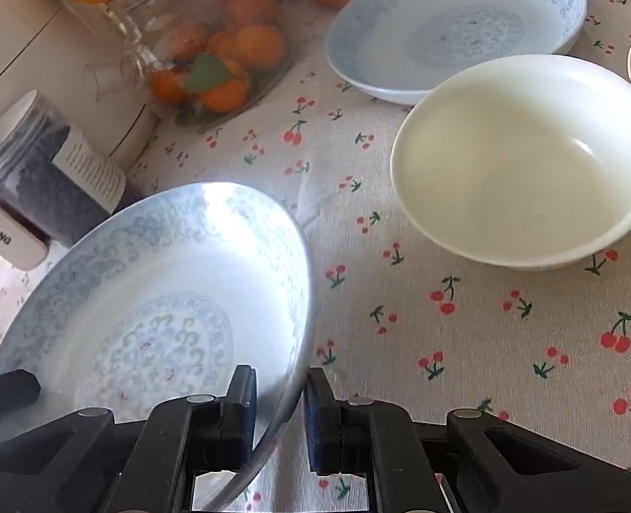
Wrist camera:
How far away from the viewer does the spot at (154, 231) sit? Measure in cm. 20.0
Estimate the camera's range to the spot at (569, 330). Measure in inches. 6.8
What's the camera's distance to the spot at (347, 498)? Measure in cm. 17.1
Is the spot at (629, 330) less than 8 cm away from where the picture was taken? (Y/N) N
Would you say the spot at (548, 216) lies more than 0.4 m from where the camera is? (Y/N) N
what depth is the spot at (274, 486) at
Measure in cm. 18.6
